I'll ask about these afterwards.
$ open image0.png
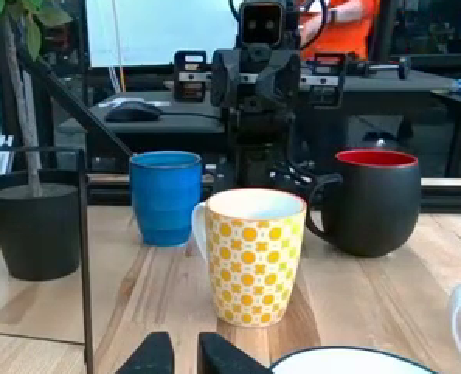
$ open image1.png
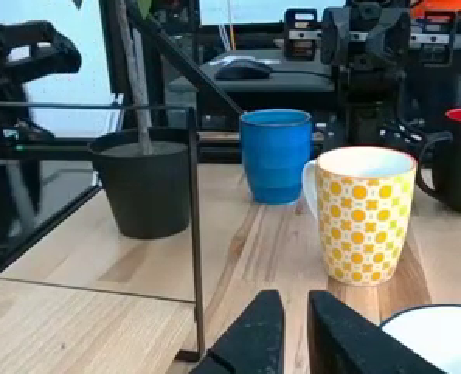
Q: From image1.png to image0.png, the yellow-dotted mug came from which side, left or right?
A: Right.
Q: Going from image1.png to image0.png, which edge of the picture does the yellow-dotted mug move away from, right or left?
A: Right.
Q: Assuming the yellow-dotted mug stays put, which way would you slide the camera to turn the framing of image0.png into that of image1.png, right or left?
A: Left.
